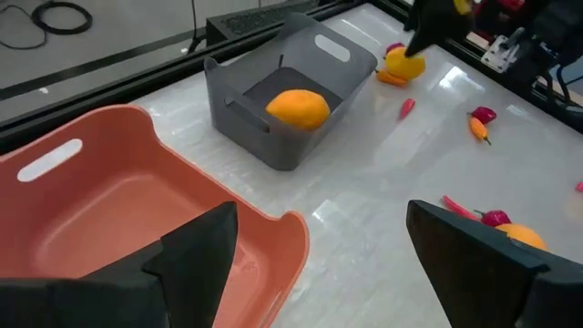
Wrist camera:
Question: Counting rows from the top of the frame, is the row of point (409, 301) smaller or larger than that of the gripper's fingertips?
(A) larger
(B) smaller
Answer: (A)

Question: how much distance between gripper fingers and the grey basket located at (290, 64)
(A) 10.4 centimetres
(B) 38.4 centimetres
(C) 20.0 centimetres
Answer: (B)

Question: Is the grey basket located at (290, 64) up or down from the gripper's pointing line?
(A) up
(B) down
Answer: (A)

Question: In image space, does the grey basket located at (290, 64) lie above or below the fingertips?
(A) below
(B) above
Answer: (B)

